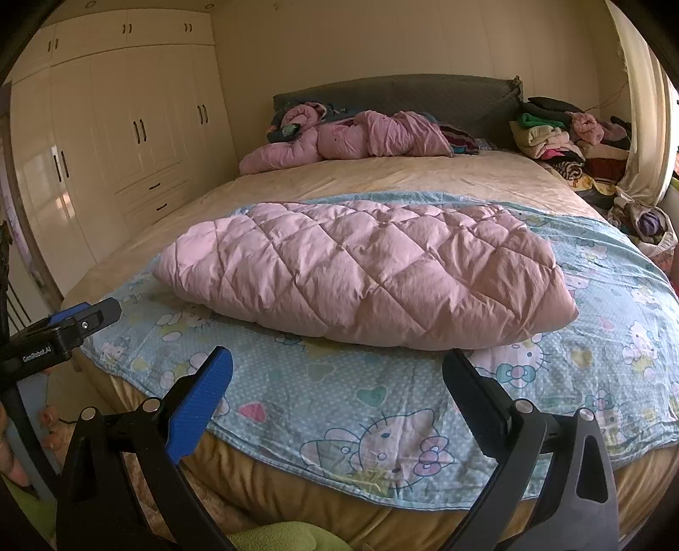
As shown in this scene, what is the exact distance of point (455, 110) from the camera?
151.8cm

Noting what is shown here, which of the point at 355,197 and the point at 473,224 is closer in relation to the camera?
the point at 473,224

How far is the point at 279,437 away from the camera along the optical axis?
0.212 meters

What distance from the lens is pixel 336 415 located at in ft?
0.734

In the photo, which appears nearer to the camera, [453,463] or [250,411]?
[453,463]

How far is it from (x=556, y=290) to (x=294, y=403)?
11.38 inches

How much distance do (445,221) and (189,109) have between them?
2.738 m

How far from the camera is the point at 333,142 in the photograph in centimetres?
141.2

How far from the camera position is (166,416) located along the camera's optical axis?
0.062 meters

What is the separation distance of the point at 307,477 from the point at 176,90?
2.889 m

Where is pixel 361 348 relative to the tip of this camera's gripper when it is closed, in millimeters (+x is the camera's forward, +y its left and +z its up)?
(155, -26, -43)

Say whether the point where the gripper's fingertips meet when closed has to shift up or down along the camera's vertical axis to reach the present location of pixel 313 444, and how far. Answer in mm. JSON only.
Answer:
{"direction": "down", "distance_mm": 116}

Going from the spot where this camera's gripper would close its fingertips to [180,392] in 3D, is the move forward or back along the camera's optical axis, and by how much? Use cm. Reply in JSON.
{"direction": "back", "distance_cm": 5.4}

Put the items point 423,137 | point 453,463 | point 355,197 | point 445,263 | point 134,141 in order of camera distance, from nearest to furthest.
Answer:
1. point 453,463
2. point 445,263
3. point 355,197
4. point 423,137
5. point 134,141

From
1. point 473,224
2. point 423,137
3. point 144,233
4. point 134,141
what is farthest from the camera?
point 134,141

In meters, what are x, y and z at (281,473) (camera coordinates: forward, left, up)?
(0.186, 0.052, -0.180)

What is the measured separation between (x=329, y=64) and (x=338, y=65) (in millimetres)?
79

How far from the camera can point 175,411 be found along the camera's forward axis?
0.065m

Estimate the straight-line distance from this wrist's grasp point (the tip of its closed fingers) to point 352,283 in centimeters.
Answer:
13.4

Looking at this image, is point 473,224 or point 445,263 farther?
point 473,224

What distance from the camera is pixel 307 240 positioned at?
0.313 metres

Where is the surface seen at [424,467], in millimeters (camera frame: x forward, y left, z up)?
(168, -73, -159)

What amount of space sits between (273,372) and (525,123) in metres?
1.905

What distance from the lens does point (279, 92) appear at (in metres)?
2.048

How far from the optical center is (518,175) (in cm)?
87.4

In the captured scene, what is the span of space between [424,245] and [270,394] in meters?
0.237

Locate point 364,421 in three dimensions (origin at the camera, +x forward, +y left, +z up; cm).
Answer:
(21.4, -2.4, -13.3)
